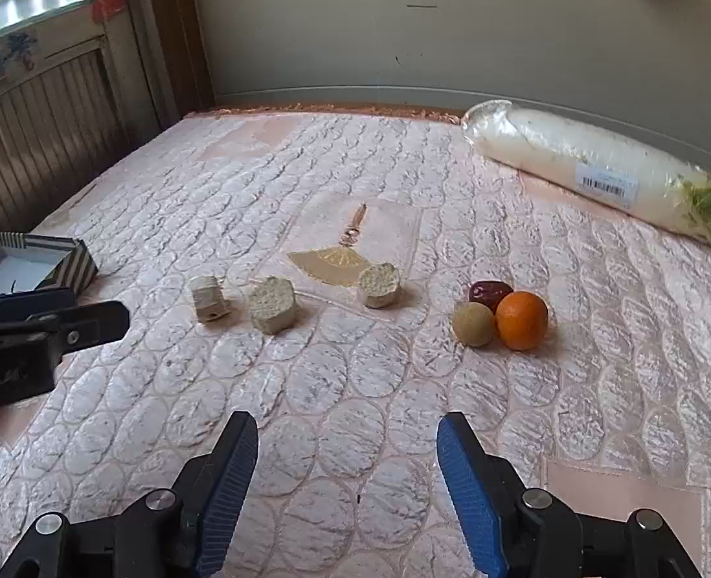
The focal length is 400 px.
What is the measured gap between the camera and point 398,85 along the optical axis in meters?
0.680

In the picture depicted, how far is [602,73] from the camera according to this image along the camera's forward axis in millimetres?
525

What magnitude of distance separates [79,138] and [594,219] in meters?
0.759

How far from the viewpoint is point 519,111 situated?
0.343 meters

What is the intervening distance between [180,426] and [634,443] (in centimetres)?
24.3

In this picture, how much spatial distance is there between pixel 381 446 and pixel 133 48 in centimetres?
81.5

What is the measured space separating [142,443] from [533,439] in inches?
8.02

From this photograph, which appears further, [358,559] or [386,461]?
[386,461]

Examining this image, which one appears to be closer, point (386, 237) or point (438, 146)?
point (386, 237)

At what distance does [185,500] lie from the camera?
69mm

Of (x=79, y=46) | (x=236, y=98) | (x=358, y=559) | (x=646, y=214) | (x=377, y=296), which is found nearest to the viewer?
(x=358, y=559)

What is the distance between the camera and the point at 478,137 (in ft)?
1.236

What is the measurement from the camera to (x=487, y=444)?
174 mm

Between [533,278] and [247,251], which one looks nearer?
[533,278]

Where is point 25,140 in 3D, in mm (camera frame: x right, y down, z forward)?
(-513, -249, 436)

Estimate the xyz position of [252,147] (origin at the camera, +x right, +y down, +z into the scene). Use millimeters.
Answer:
(-127, -179, 466)

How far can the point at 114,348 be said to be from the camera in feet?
0.757

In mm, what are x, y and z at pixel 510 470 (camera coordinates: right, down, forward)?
(37, 42, 83)

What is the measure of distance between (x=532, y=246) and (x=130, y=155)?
1.871 ft

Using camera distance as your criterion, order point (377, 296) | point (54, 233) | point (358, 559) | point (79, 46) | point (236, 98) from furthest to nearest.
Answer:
point (236, 98) > point (79, 46) > point (54, 233) > point (377, 296) > point (358, 559)

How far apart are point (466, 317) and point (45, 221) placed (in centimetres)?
51.7

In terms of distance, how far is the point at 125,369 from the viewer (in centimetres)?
21.8

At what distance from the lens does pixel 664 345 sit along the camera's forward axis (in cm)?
20.3
